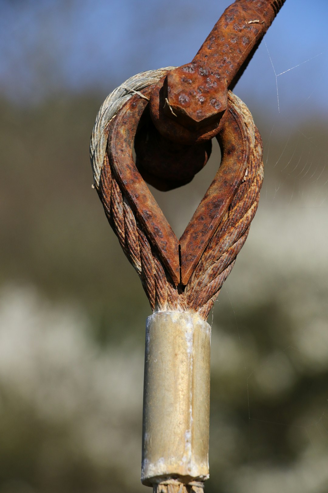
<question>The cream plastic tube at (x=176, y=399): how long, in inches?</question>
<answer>2.5 inches</answer>
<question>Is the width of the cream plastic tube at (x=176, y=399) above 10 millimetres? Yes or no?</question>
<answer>yes</answer>
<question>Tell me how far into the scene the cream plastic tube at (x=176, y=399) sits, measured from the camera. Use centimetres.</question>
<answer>33.3 centimetres</answer>
